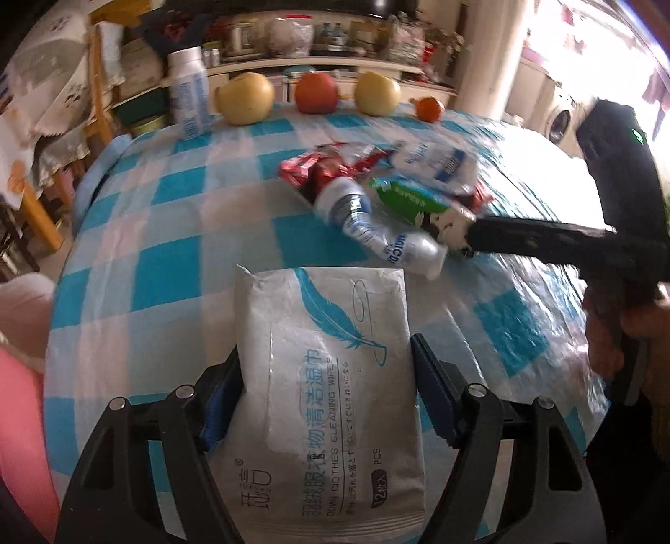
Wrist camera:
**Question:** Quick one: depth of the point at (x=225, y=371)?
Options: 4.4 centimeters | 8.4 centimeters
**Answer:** 8.4 centimeters

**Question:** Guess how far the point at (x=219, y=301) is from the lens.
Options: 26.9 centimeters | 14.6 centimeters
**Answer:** 14.6 centimeters

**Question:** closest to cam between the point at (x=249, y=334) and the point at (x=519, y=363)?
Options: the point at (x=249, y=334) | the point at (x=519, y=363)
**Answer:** the point at (x=249, y=334)

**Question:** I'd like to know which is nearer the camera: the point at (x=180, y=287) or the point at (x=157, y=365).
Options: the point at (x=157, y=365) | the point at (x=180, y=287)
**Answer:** the point at (x=157, y=365)

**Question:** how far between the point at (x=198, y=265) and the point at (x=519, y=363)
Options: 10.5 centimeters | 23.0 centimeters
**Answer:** 23.0 centimeters

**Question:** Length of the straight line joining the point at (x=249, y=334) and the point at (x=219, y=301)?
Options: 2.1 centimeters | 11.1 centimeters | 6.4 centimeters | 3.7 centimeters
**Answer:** 6.4 centimeters

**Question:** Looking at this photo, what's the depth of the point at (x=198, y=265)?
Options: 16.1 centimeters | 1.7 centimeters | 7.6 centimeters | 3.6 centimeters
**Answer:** 16.1 centimeters

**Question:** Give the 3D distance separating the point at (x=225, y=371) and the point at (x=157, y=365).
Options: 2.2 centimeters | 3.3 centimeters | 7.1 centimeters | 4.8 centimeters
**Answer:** 7.1 centimeters

